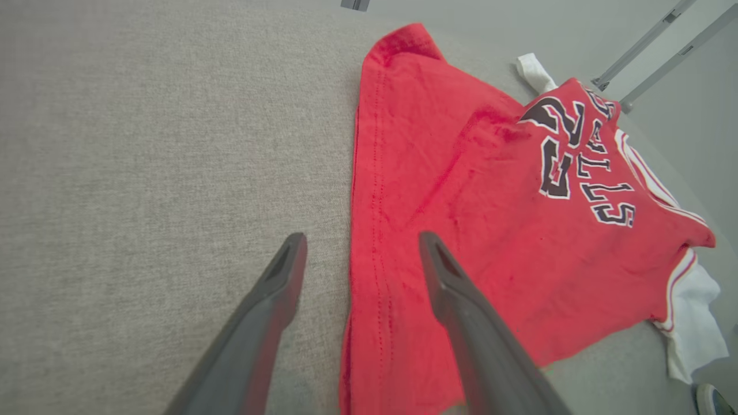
- What depth does the camera see the point at (x=603, y=389) at?
- 0.173 meters
- What is the distance between the camera and the point at (x=380, y=44)?
- 0.213 meters
- Camera-to-point at (x=260, y=220) range?
- 0.143 meters
